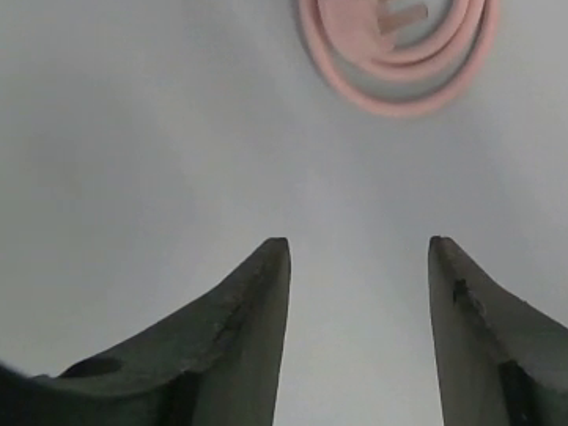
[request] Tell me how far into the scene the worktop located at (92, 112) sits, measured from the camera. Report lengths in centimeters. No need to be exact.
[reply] 24 centimeters
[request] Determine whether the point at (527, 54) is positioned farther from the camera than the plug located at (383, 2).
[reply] Yes
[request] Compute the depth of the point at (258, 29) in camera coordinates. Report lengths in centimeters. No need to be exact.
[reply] 25 centimeters
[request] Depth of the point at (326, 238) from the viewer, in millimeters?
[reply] 273 millimeters
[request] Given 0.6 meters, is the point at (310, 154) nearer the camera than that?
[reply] Yes
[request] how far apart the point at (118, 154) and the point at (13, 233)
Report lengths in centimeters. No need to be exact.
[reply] 5 centimeters
